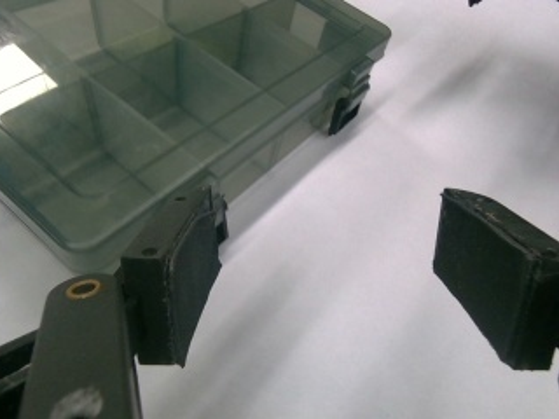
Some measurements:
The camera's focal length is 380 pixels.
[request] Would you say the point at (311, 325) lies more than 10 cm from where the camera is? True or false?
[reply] true
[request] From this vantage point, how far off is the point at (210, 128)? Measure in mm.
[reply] 137
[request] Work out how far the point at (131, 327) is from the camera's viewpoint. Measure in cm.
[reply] 7.1
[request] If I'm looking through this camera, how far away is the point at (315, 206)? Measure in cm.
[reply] 18.4
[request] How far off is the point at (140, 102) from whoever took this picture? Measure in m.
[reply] 0.180
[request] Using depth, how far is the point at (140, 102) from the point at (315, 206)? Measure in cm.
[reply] 9.7
